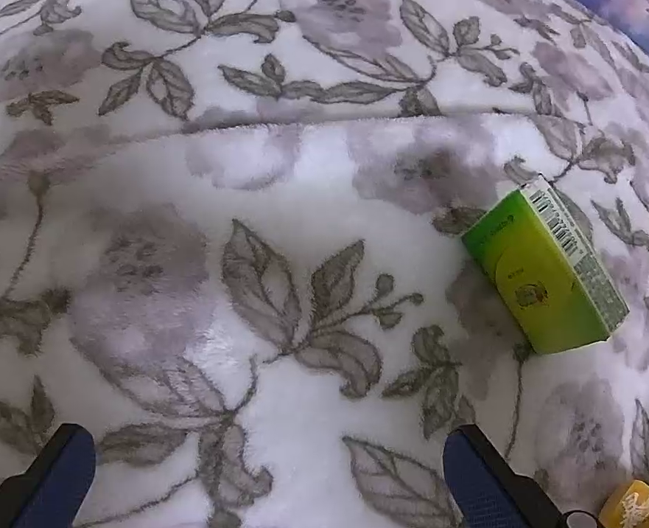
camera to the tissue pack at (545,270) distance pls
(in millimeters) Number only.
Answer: 158
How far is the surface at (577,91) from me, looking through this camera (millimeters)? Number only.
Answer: 248
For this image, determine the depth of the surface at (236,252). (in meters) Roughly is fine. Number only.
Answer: 0.17
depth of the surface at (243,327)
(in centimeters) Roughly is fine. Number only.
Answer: 17
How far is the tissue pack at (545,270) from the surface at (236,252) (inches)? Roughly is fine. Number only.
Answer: 5
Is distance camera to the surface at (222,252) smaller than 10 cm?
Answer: No
